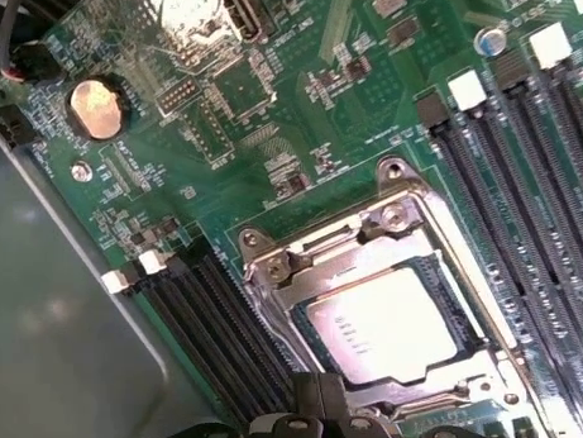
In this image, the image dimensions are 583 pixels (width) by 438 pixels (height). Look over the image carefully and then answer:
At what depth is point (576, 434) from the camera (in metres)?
0.175

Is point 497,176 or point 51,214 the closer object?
point 497,176

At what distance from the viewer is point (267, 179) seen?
0.169 metres

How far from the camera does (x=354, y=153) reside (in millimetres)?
158

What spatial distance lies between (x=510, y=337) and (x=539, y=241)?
36 mm

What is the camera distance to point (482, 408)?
18.0 centimetres

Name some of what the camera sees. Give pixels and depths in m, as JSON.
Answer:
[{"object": "small flat square cpu", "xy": [388, 324], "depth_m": 0.169}, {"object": "thin silvery hinged cpu cover", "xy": [428, 227], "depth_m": 0.155}, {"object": "green circuit board", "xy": [338, 104], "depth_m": 0.153}]

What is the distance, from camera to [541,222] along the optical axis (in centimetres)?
14.8

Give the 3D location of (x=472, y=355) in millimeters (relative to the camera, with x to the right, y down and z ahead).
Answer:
(61, 46, 167)

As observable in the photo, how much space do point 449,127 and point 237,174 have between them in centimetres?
7.1

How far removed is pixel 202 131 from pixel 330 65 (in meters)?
0.048

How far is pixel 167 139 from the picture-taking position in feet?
0.566

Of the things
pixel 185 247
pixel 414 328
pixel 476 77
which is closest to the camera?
pixel 476 77

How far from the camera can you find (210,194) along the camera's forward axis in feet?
0.578

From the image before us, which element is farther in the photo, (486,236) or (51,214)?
(51,214)

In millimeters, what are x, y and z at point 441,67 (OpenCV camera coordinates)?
(42, -42, 142)

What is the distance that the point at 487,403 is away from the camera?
7.02 inches

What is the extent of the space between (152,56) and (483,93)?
102 mm
